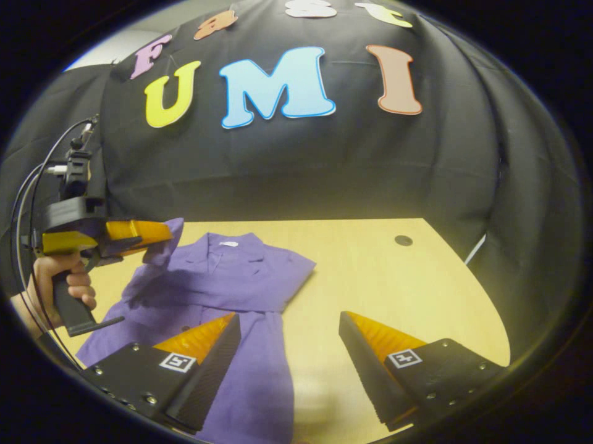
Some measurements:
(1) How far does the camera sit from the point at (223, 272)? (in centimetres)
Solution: Somewhere near 42.5 centimetres.
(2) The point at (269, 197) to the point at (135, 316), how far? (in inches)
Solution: ~21.1 inches
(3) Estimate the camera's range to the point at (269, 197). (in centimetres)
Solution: 62.5 centimetres or so.
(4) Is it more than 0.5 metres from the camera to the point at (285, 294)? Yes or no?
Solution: No.
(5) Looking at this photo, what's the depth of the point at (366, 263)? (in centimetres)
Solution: About 41.3 centimetres.
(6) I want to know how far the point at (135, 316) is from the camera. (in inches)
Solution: Looks like 10.1 inches.
